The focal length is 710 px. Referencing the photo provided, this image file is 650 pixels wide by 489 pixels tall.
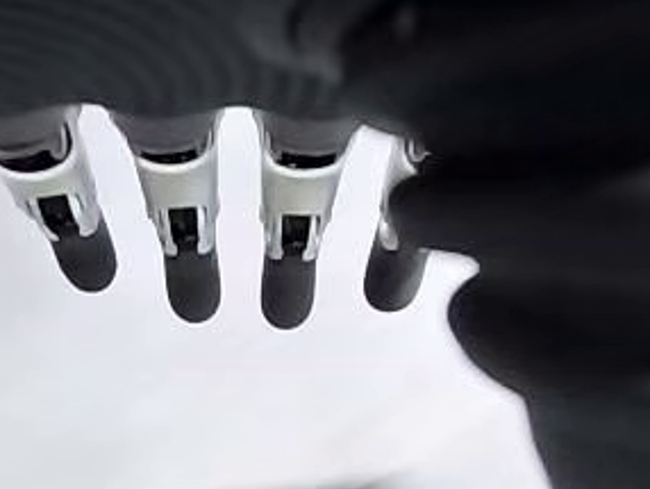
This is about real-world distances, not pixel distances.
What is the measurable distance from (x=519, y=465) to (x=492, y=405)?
8.2 centimetres

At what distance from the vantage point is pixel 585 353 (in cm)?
8.3

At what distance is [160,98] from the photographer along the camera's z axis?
9.3cm

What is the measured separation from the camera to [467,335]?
0.096m

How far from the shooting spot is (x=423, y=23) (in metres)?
0.070

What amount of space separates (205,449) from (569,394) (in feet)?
2.652

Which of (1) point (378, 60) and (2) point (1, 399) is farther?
(2) point (1, 399)

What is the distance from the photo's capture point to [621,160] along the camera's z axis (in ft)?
0.219

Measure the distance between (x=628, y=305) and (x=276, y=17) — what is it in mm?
47

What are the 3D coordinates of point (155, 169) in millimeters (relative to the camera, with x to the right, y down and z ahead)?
(-45, -19, 191)

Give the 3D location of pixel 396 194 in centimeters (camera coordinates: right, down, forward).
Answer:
(0.9, -0.6, 9.1)

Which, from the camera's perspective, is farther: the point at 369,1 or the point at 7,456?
the point at 7,456

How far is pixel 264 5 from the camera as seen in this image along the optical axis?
0.077 m

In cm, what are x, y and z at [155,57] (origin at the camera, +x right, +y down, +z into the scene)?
(-2.0, -2.1, 8.5)

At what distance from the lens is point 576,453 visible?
95 mm

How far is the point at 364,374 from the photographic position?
83.5cm

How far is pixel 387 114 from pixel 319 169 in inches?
3.91

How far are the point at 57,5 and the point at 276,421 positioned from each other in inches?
31.94

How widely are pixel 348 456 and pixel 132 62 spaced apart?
1.025 metres

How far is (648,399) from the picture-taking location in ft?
0.270
